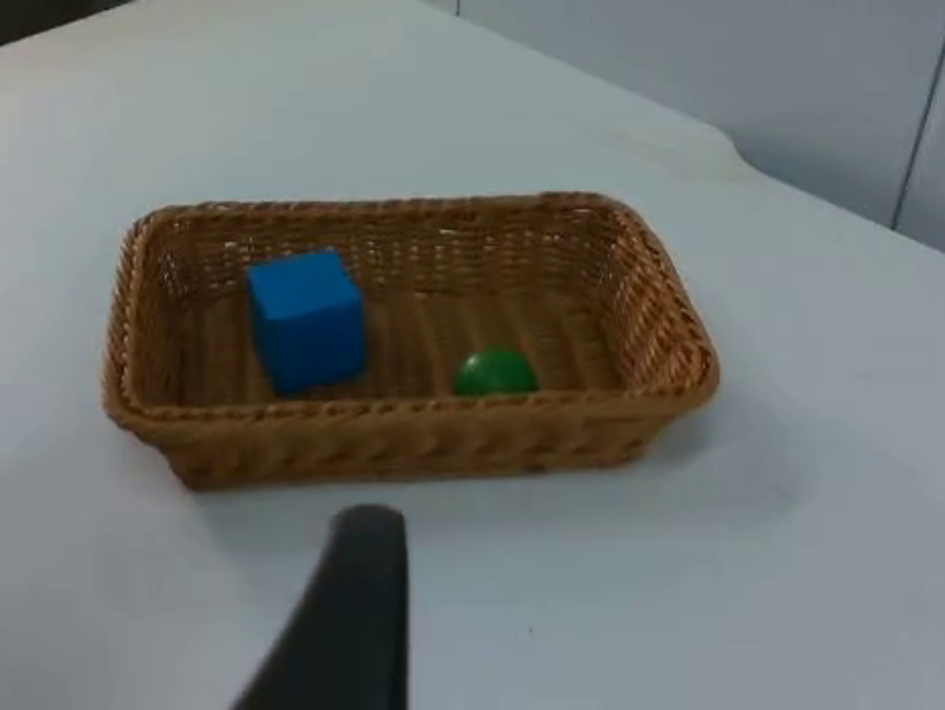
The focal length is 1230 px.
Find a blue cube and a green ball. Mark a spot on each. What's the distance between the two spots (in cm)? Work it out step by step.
Blue cube: pixel (309, 314), depth ~ 62.7 cm
Green ball: pixel (488, 373), depth ~ 61.3 cm
Gap across the image ~ 9.4 cm
Depth gap = 62.7 - 61.3 = 1.4 cm
Straight-line distance = sqrt(gap across the image**2 + depth gap**2) = sqrt(9.4**2 + 1.4**2) = 9.5 cm
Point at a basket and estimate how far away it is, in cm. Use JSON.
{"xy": [557, 277], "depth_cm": 73.0}
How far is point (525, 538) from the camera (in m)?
0.593
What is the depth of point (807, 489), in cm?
61.9
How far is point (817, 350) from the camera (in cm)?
70.6
